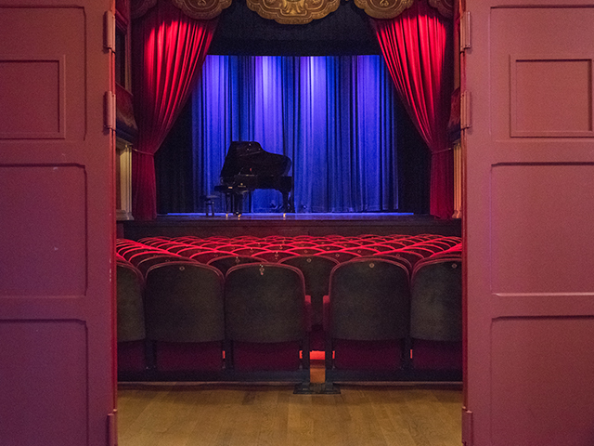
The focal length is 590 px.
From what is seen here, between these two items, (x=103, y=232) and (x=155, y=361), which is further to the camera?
(x=155, y=361)

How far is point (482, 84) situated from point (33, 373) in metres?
1.83

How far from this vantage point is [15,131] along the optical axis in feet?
6.54

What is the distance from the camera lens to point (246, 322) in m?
2.99

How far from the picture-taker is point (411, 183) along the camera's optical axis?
11.9 metres

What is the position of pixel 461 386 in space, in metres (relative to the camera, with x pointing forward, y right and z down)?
(3.17, 0.88, 0.88)

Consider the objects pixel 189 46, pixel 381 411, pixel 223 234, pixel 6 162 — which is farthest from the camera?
pixel 189 46

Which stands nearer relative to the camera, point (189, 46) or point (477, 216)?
point (477, 216)

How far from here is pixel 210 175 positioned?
12.3 meters

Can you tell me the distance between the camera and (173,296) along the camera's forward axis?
2.99 metres

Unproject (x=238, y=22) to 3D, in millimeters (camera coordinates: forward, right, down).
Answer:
(11062, -1104, -3747)

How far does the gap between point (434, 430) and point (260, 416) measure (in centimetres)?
79

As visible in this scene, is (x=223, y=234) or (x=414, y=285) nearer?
(x=414, y=285)

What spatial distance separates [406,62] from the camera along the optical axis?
32.3 ft

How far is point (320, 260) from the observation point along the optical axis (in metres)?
3.48

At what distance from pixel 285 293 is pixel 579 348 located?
1.39 metres

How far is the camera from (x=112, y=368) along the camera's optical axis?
80.2 inches

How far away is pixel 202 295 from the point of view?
2990mm

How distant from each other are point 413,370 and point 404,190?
30.2ft

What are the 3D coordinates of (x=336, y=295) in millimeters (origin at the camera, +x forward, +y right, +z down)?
(3029, 202, 369)

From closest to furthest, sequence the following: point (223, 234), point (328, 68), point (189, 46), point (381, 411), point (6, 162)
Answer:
1. point (6, 162)
2. point (381, 411)
3. point (223, 234)
4. point (189, 46)
5. point (328, 68)

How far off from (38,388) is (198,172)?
10.4m

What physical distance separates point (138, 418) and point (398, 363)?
135 centimetres
